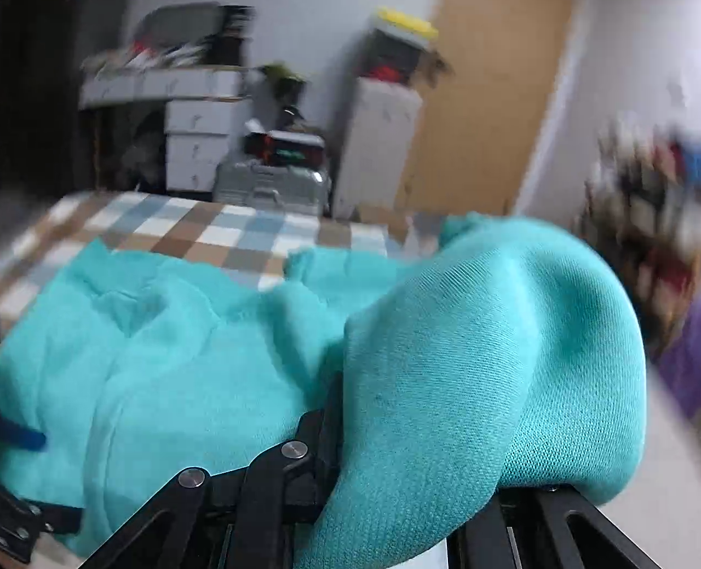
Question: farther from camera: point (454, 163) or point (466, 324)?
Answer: point (454, 163)

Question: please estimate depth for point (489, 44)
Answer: 51.7 inches

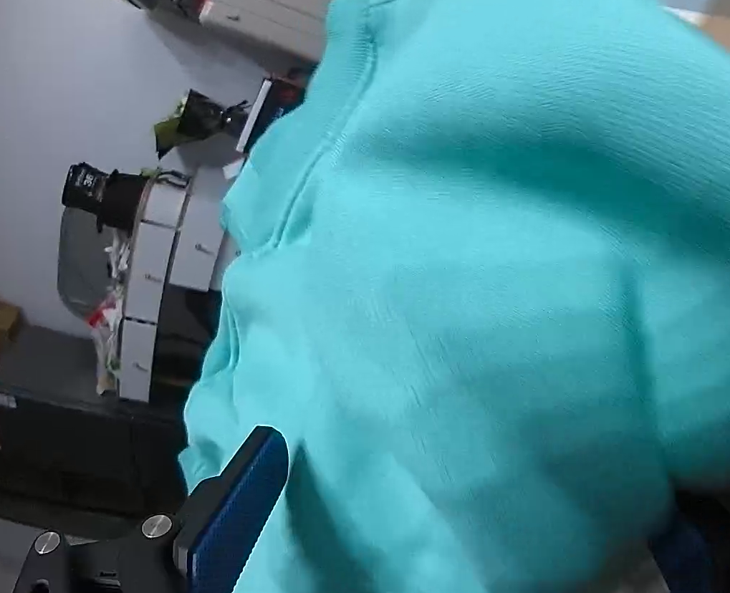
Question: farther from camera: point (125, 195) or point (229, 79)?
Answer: point (229, 79)

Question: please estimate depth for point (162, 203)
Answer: 52.5 inches

